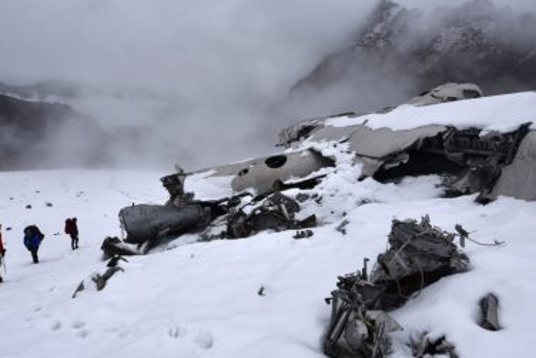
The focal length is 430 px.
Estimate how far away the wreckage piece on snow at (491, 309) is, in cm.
403.5
